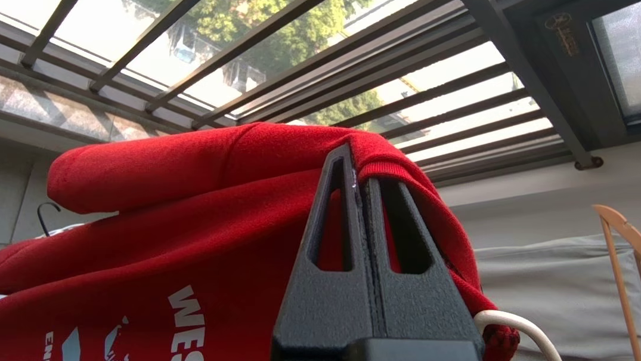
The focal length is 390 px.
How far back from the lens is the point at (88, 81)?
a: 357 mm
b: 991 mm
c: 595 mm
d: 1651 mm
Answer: b
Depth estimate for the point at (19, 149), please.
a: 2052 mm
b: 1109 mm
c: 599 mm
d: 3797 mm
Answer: b
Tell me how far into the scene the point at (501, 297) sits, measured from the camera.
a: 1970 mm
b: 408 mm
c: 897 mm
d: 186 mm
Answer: c
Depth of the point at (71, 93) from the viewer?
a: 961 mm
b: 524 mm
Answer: a
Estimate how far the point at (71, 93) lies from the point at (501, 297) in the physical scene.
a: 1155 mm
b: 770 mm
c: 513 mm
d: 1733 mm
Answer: a
